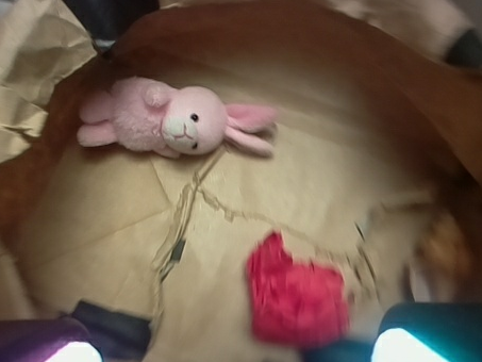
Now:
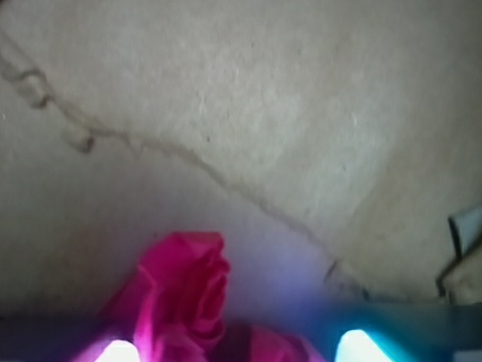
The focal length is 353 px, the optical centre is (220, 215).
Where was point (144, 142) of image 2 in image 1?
[248, 215]
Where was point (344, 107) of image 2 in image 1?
[308, 194]
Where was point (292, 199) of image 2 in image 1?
[297, 226]
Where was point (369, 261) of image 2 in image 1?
[329, 243]
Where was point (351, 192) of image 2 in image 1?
[317, 220]
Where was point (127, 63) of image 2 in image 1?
[240, 193]
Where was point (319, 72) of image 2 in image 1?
[298, 185]
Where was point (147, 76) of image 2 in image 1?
[246, 195]
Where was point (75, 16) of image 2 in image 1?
[223, 182]
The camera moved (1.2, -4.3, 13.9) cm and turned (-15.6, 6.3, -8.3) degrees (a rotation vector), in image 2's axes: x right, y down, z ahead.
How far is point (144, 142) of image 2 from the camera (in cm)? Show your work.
Same point in image 1: (248, 215)
Lens distortion: small
Without the rotation = (248, 215) rotated by (15.6, -6.3, 8.3) degrees = (216, 118)
Disparity in x = 216 − 144 = 72 px
Pixels from centre = 216 − 220 = -4 px
Depth = (focal length × move right − pixels from centre × move ahead) ÷ disparity = (353 × 1.2 − (-4) × 13.9) ÷ 72 = (423.6 − (-55.6)) ÷ 72 = 479.2 ÷ 72 = 6.7 cm
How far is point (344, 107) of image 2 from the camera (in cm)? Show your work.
Same point in image 1: (308, 194)
Lens distortion: small
Without the rotation = (308, 194) rotated by (15.6, -6.3, 8.3) degrees = (280, 106)
Disparity in x = 280 − 344 = -64 px
Pixels from centre = 280 − 220 = 60 px
Depth = (focal length × move right − pixels from centre × move ahead) ÷ disparity = (353 × 1.2 − 60 × 13.9) ÷ (-64) = (423.6 − 834) ÷ (-64) = -410.4 ÷ (-64) = 6.4 cm
